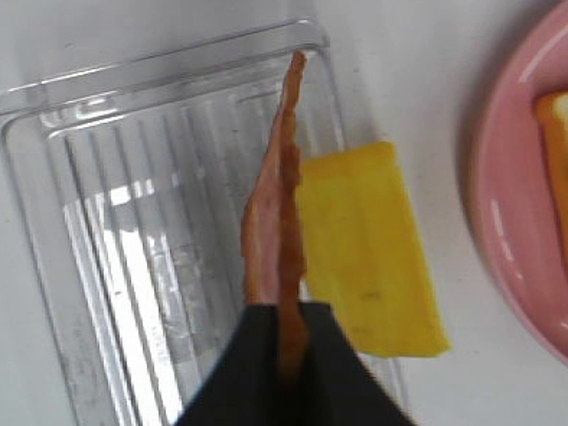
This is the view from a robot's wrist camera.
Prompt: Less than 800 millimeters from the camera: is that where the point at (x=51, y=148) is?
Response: Yes.

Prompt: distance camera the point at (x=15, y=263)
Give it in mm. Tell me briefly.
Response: Looks like 324 millimeters.

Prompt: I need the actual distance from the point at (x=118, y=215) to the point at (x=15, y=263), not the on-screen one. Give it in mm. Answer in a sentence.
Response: It comes to 50 millimeters.

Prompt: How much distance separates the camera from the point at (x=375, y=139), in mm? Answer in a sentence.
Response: The depth is 339 millimeters.

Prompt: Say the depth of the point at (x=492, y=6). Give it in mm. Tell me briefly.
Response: Maybe 339 millimeters.

